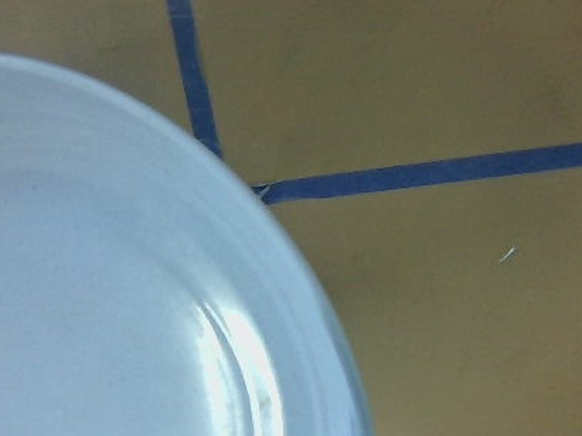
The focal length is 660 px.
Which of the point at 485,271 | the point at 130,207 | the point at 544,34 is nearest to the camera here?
the point at 130,207

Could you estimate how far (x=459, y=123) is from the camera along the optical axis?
266 mm

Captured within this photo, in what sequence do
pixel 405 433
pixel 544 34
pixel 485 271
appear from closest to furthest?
pixel 544 34, pixel 485 271, pixel 405 433

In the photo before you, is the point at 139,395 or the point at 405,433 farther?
the point at 405,433

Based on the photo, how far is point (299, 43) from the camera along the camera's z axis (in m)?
0.268

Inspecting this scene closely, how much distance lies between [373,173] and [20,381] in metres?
0.154

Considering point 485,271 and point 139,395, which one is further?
point 485,271

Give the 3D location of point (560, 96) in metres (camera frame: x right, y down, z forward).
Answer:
(0.107, -0.048, 0.259)

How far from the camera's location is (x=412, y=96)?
0.267 metres

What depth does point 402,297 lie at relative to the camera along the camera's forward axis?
0.932 feet

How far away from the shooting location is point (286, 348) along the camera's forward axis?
167 millimetres

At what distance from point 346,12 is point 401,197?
7.8 cm

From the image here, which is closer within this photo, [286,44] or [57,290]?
[57,290]

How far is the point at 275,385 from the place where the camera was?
17.7 cm

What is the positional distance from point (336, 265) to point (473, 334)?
68 millimetres

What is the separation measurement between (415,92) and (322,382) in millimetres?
145

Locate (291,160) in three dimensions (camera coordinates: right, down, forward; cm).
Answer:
(0.0, -2.4, 27.9)

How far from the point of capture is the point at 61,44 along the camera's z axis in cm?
28.1

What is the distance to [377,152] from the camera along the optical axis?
0.896 feet

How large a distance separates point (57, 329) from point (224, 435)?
0.056 m

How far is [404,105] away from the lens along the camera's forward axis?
0.879 ft

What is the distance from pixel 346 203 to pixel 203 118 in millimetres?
70

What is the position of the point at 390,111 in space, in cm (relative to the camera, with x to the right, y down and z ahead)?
(4.0, -4.4, 26.9)
